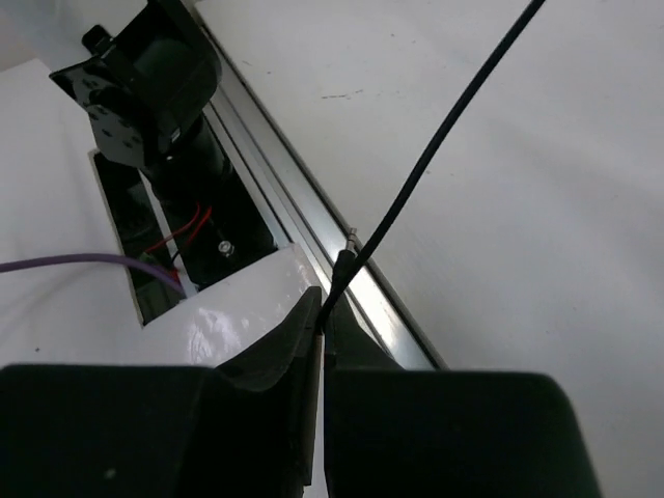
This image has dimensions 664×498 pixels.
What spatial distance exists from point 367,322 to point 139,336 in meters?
0.165

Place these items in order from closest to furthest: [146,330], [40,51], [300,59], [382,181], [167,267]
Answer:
[40,51]
[146,330]
[167,267]
[382,181]
[300,59]

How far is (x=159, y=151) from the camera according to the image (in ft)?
0.873

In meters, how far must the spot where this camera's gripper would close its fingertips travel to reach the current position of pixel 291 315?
0.037

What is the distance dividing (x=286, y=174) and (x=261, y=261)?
9.5 centimetres

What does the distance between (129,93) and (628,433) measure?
341 millimetres

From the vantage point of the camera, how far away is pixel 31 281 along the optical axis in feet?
1.074

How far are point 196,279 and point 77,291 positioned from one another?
10.0cm

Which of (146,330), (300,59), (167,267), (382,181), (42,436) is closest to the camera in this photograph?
(42,436)

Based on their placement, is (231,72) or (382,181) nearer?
(382,181)

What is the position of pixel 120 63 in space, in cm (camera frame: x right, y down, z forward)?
(-11.7, -9.7, 21.4)

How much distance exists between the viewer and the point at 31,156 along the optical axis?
0.401m

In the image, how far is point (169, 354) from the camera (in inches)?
11.07

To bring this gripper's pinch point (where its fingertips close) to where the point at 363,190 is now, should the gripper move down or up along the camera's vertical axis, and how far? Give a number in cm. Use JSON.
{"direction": "up", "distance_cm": 6.5}

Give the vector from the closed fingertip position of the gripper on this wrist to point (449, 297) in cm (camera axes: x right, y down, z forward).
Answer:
(8.2, 1.7, 13.5)

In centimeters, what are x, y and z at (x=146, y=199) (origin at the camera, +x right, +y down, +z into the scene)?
(-17.0, -4.1, 35.5)

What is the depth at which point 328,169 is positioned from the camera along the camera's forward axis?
35.4 centimetres

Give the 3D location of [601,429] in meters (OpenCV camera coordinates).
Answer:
(0.151, 0.106, 0.234)

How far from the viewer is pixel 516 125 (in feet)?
1.163

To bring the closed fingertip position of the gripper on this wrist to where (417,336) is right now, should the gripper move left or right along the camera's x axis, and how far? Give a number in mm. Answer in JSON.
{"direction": "right", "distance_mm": 57}

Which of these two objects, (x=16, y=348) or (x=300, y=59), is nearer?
(x=16, y=348)

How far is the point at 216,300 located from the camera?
0.972 feet

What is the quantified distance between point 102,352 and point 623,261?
374 mm

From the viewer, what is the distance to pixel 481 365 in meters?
0.259

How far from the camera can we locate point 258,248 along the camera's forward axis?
31.7 cm

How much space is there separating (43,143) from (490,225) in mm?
437

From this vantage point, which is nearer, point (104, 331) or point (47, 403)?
point (47, 403)
